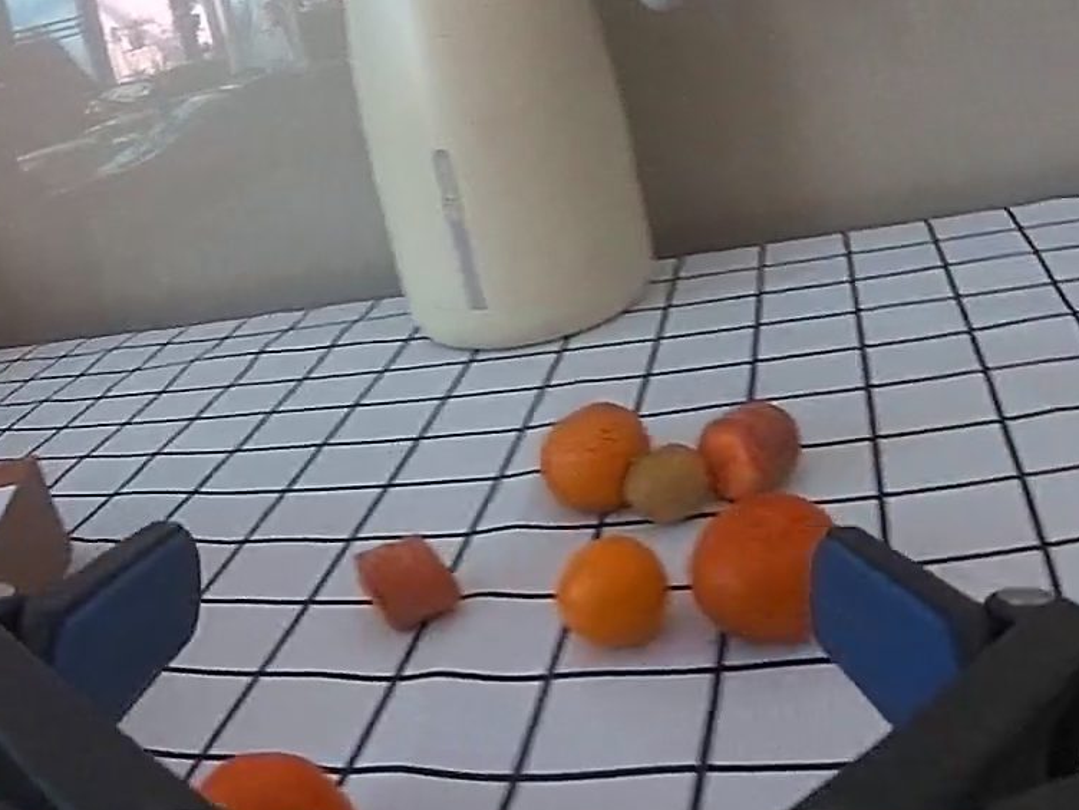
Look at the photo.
If you rotated this photo by 180 degrees, would the small orange at (609, 589) be the higher of the two, compared with the cream thermos jug? -> yes
Rebuilding this photo as paper cutout layers, should the cream thermos jug be placed behind the small orange at (609, 589)? -> yes
